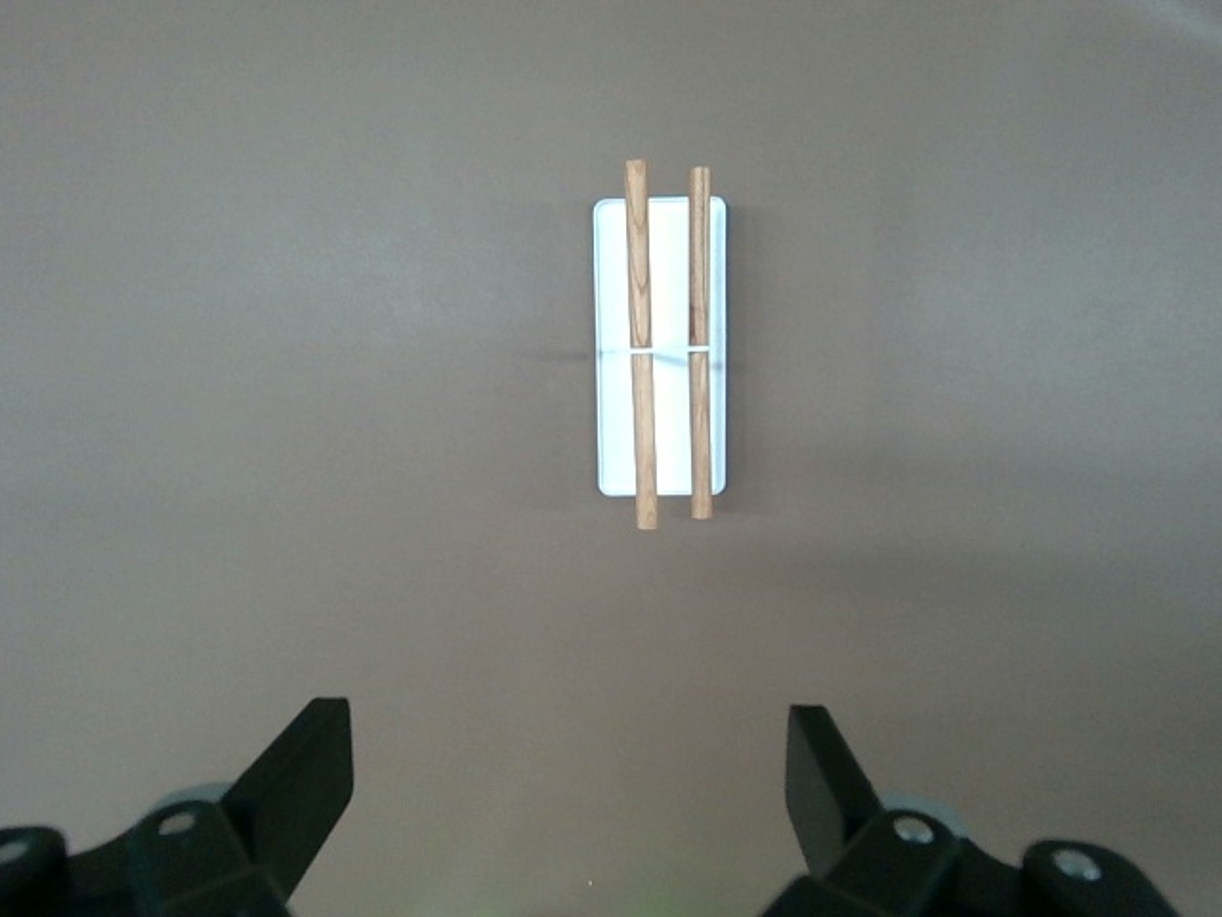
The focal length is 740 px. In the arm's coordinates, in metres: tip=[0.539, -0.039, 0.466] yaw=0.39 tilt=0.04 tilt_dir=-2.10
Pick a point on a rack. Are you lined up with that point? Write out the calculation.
Rack: at (657, 346)
Spot straight below the gripper: (623, 481)
Offset right in the image ≈ 0.028 m
Offset up in the image ≈ 0.105 m
Image right, in the arm's axes = (cos(yaw), sin(yaw)) = (cos(0.39), sin(0.39)) = (0.925, 0.380)
Image up, in the arm's axes = (-sin(yaw), cos(yaw)) = (-0.380, 0.925)
Move = offset right × image right + offset up × image up = 0.028 × (0.925, 0.380) + 0.105 × (-0.380, 0.925) = (-0.014, 0.108) m
New position = tip + move = (0.539, -0.039) + (-0.014, 0.108) = (0.525, 0.069) m
Length of the move = √((-0.014)² + 0.108²) = 0.109 m
Lined up (within 0.02 m)? 0.109 ≥ 0.02, so no
